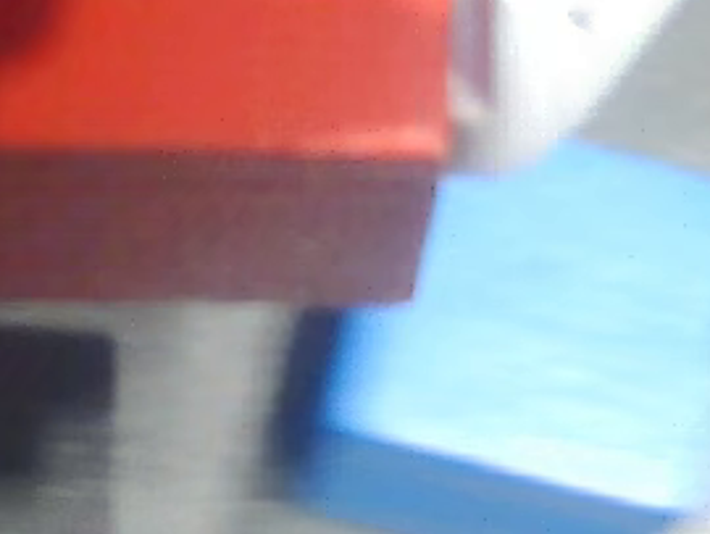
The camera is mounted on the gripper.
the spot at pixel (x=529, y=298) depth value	12.8 cm.
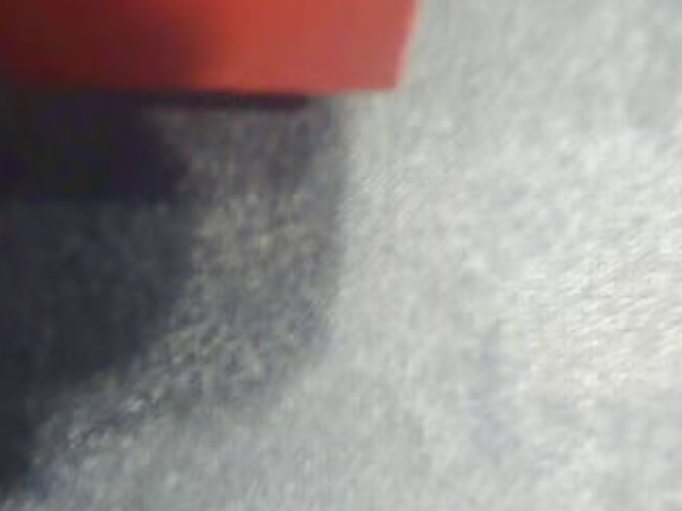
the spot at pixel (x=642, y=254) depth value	14.1 cm.
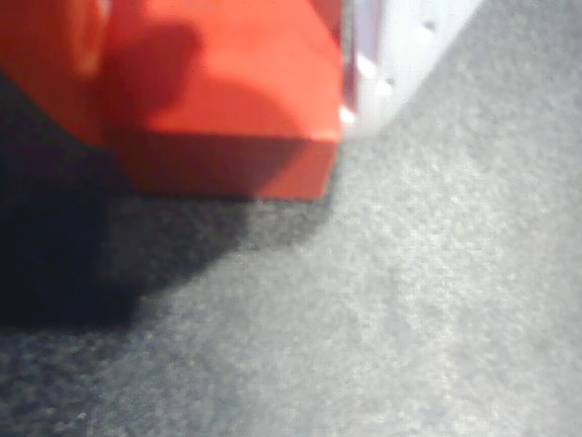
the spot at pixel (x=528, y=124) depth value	12.7 cm.
